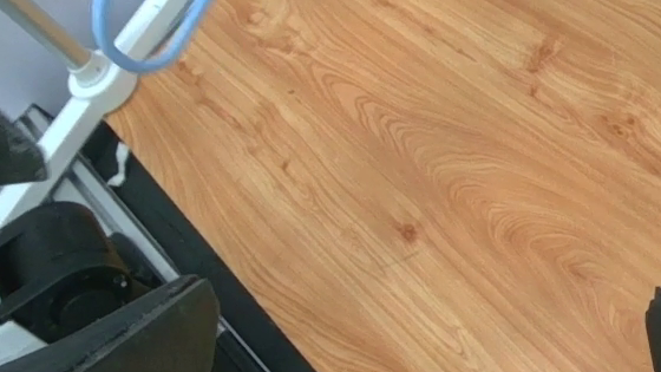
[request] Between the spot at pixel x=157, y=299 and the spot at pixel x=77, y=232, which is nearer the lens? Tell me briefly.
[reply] The spot at pixel x=157, y=299, by the look of it.
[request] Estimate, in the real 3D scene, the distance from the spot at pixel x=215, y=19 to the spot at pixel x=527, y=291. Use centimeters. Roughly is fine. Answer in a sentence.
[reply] It's about 42 cm.
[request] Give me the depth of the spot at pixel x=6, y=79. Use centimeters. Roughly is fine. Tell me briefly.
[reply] 77 cm or so.
